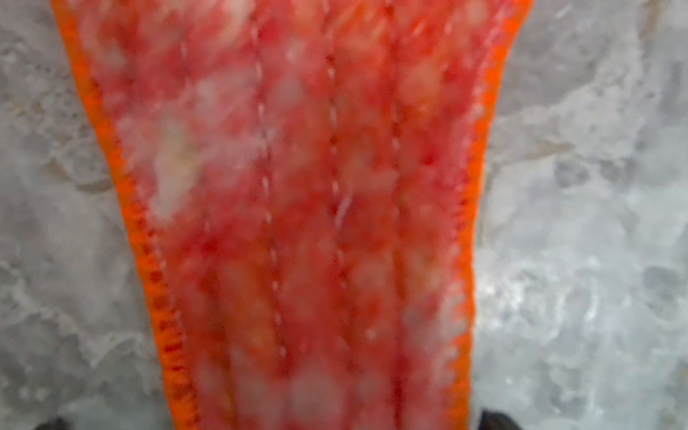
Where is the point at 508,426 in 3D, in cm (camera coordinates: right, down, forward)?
(2.5, 3.1, 9.8)

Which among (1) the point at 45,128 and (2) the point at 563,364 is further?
(2) the point at 563,364

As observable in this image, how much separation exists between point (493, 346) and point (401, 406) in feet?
0.066

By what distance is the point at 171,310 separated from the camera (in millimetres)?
86

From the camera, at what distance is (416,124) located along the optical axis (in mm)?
82

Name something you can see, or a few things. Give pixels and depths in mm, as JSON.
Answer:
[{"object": "red-orange insole", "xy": [290, 54], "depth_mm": 74}]

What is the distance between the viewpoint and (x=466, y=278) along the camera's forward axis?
92 mm

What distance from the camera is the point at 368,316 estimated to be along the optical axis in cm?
8.9

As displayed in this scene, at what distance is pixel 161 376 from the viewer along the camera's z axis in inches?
3.68

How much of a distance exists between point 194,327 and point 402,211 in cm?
3.7

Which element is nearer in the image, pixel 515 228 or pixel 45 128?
pixel 45 128

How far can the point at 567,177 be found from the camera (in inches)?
3.74

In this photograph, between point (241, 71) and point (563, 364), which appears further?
point (563, 364)

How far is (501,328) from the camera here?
4.04 inches

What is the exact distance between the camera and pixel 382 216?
0.278 feet

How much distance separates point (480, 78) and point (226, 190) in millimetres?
40

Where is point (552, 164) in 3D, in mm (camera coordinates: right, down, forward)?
(33, -8, 94)

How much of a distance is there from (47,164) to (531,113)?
75mm
